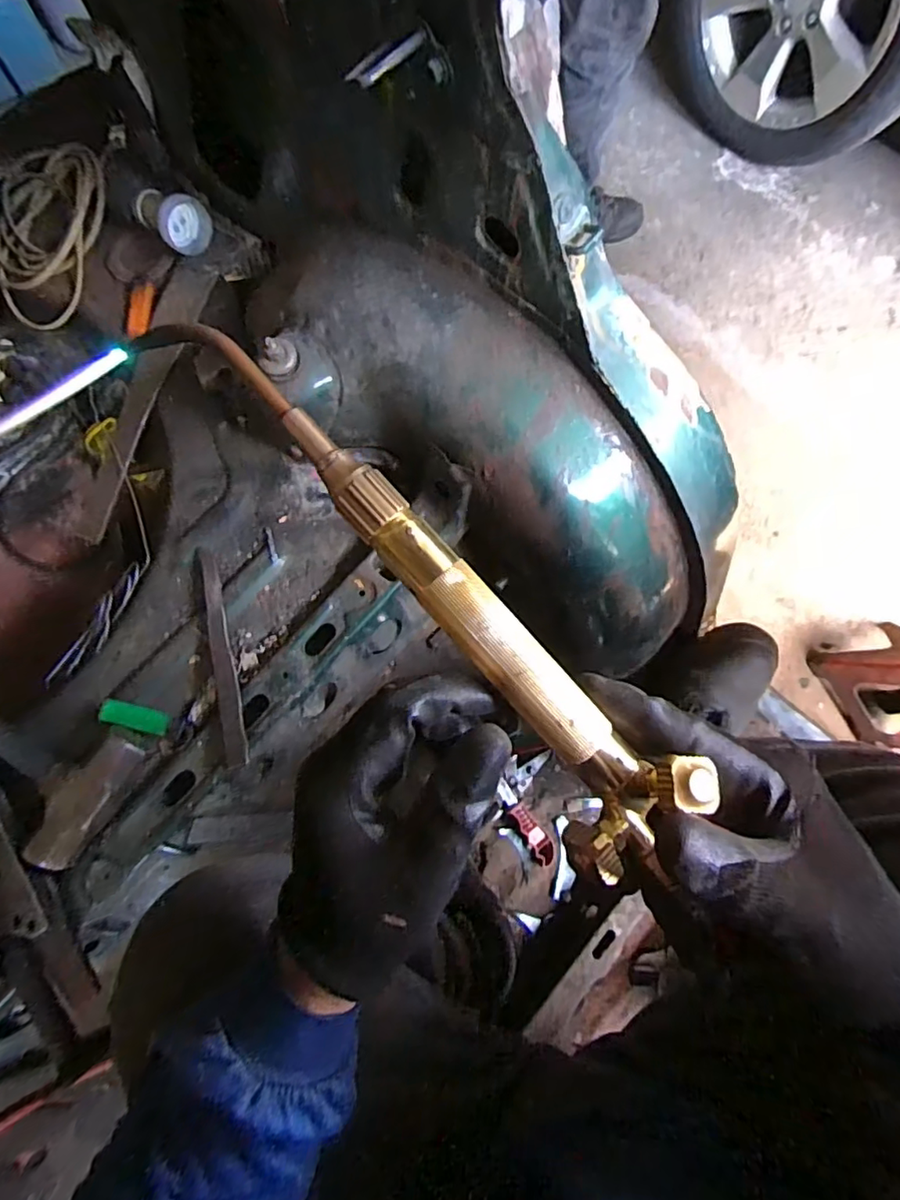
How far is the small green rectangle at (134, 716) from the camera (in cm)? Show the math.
Endpoints: (98, 709), (170, 729)
Physical size ≈ 7.4 cm
Apparent size = √((170 - 98)² + (729 - 709)²) = 75 px
Focal length ≈ 580 px
Distance = focal length · physical size / apparent size = 580 · 7.4 / 75 = 57.2 cm
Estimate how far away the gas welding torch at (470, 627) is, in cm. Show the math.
Endpoints: (176, 326), (660, 877)
Physical size ≈ 31.0 cm
Apparent size = √((660 - 176)² + (877 - 326)²) = 733 px
Distance = focal length · physical size / apparent size = 580 · 31.0 / 733 = 24.5 cm
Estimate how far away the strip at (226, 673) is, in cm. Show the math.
Endpoints: (205, 552), (239, 767)
Physical size ≈ 22.6 cm
Apparent size = √((239 - 205)² + (767 - 552)²) = 218 px
Distance = focal length · physical size / apparent size = 580 · 22.6 / 218 = 60.1 cm
